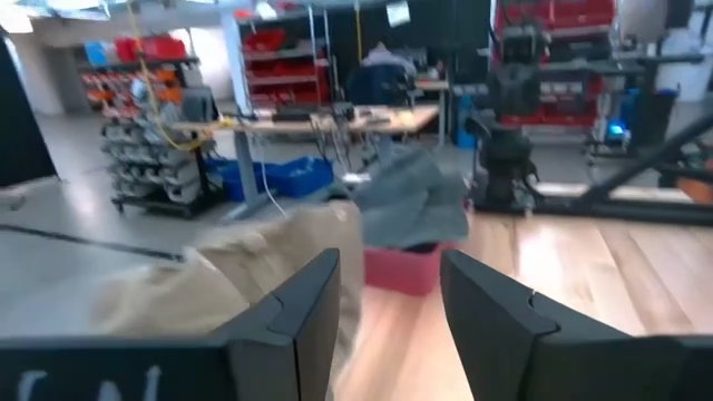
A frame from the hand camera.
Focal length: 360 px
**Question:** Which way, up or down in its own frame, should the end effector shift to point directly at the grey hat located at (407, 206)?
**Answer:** down

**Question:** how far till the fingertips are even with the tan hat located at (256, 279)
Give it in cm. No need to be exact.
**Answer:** 14

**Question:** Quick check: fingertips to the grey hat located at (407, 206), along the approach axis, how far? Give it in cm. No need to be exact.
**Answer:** 42

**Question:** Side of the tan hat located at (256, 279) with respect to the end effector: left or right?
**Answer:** left

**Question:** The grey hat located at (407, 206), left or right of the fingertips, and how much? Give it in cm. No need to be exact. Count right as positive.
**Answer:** 6

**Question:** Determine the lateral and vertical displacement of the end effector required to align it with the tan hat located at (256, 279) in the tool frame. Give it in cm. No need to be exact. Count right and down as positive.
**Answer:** -9, 9

